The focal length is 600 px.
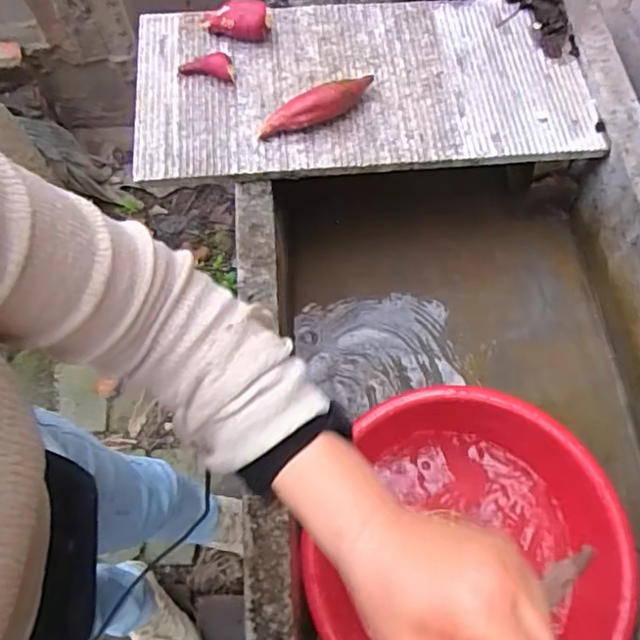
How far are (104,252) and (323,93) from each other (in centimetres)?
47.0

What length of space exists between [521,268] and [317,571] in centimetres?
51.4

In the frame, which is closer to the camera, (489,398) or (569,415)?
(489,398)

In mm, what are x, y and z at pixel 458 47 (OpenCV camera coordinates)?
(191, -376, 805)

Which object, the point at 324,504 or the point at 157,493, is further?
the point at 157,493

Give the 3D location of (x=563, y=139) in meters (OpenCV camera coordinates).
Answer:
(0.312, -0.232, 0.752)

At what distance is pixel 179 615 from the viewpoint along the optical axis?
3.814ft

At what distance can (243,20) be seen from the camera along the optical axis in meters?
0.762

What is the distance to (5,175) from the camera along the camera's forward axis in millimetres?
282

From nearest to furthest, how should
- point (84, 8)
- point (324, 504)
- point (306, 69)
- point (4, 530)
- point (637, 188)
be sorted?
point (4, 530), point (324, 504), point (637, 188), point (306, 69), point (84, 8)

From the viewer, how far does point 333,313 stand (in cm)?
91.1

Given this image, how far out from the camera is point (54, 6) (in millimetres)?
1262

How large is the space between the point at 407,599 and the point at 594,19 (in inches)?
31.52

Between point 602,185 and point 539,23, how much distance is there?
0.813 feet

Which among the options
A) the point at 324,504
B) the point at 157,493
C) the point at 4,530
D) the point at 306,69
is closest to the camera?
the point at 4,530

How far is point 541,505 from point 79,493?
539 millimetres

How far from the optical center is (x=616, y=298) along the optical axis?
0.801 m

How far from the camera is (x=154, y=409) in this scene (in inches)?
54.63

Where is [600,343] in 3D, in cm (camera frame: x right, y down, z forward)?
(39.8, 3.3, 84.9)

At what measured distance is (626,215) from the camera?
732mm

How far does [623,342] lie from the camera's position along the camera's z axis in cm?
80.6

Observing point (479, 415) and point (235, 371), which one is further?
point (479, 415)

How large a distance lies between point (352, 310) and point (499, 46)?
0.427m
